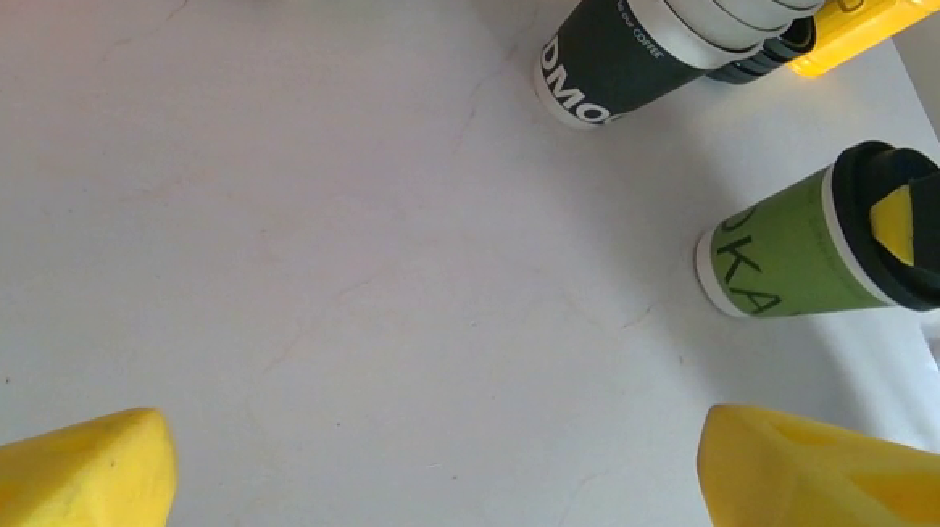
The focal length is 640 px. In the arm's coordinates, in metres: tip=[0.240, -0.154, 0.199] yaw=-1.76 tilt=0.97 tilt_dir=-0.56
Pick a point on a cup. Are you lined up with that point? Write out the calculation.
Cup: at (802, 253)
Going straight down, the gripper lands at: (213, 475)
Offset right in the image ≈ 0.268 m
Offset up in the image ≈ 0.103 m
Image right, in the arm's axes = (cos(yaw), sin(yaw)) = (cos(-1.76), sin(-1.76)) = (-0.188, -0.982)
Image up, in the arm's axes = (-sin(yaw), cos(yaw)) = (0.982, -0.188)
Move = offset right × image right + offset up × image up = 0.268 × (-0.188, -0.982) + 0.103 × (0.982, -0.188) = (0.051, -0.283) m
Goal = tip + move = (0.240, -0.154) + (0.051, -0.283) = (0.291, -0.437) m
Length of the move = √(0.051² + (-0.283)²) = 0.288 m
Lined up (within 0.02 m)? 0.288 ≥ 0.02, so no
